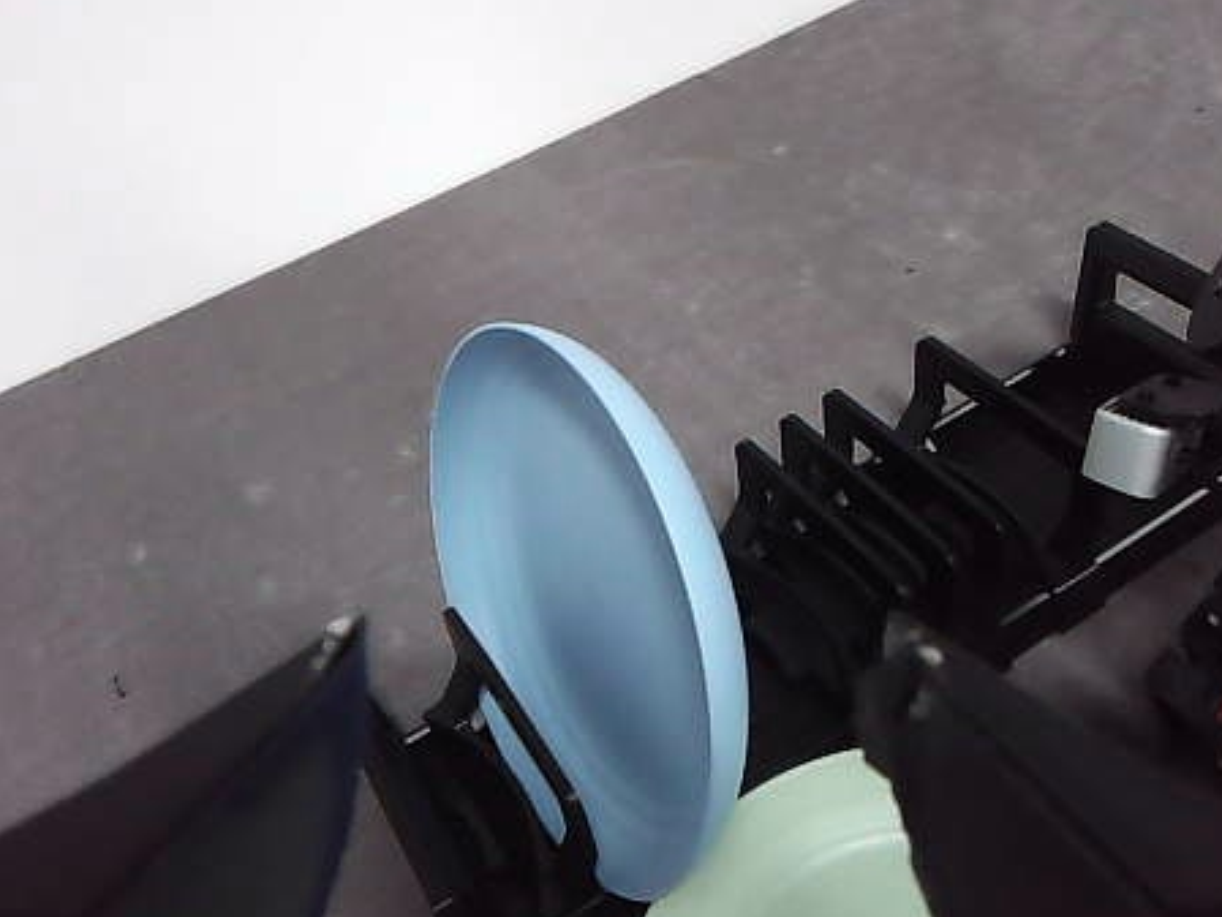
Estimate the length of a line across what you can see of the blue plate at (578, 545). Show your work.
True span: about 19.3 cm
Edges: (464, 340), (722, 822)
Span in pixels = sqrt((722 - 464)^2 + (822 - 340)^2) = 547 px
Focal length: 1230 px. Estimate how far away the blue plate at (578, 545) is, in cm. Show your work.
Distance from the camera = focal length * true span / span in pixels = 1230 * 19.3 / 547 = 43.4 cm
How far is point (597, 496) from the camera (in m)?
0.44
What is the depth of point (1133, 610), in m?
0.51
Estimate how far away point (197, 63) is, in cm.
74.3
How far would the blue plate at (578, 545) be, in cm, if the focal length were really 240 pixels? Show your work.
Distance from the camera = focal length * true span / span in pixels = 240 * 19.3 / 547 = 8.5 cm
